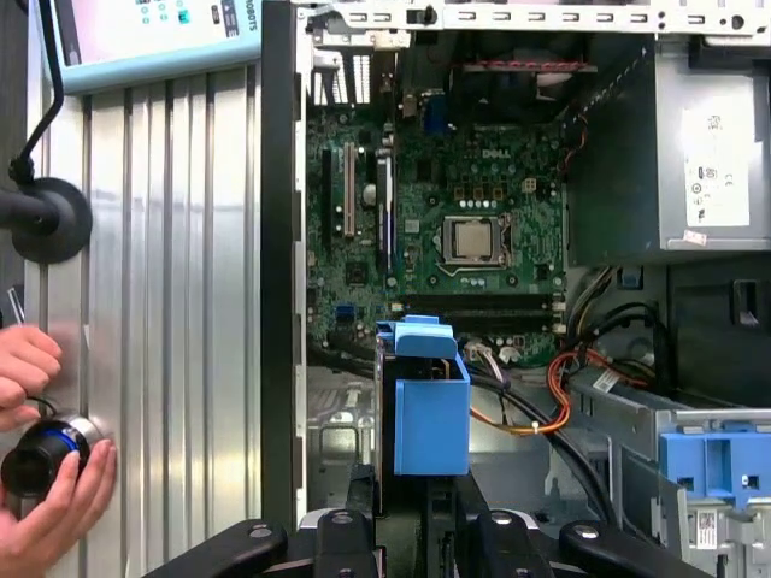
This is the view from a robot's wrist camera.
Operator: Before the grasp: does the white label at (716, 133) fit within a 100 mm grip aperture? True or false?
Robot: true
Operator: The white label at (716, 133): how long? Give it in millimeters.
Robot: 82 mm
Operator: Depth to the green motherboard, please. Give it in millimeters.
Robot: 442 mm
